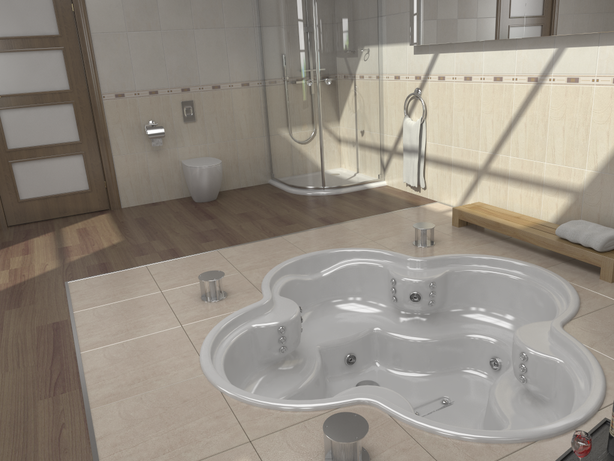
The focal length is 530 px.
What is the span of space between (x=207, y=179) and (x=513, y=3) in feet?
9.41

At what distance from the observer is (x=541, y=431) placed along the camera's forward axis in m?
1.81

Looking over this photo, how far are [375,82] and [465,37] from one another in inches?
48.4

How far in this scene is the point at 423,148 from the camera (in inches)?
182

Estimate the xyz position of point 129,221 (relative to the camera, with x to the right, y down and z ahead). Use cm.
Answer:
(-156, -8, 465)

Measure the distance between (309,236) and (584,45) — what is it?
7.03ft

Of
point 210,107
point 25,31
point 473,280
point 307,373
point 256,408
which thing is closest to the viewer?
point 256,408

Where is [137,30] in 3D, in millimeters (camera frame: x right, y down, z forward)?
(-1516, -1789, 4758)

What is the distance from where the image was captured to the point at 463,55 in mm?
4032

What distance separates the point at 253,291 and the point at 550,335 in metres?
1.58

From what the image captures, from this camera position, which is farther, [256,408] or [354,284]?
[354,284]

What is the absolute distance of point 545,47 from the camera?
3376 mm

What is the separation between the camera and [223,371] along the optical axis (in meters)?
2.41

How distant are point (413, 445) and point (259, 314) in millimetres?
1269

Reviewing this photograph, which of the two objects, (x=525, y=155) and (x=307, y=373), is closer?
(x=307, y=373)

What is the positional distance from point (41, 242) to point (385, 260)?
273 cm

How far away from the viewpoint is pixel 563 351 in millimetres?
2376

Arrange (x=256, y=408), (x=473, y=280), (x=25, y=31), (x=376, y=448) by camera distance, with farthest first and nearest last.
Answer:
1. (x=25, y=31)
2. (x=473, y=280)
3. (x=256, y=408)
4. (x=376, y=448)

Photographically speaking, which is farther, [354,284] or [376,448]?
[354,284]

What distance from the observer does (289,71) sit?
4870 millimetres

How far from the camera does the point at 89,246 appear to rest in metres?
4.06

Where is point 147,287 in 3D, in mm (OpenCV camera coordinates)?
(-976, 346, 3247)

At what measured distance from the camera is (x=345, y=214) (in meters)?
4.44
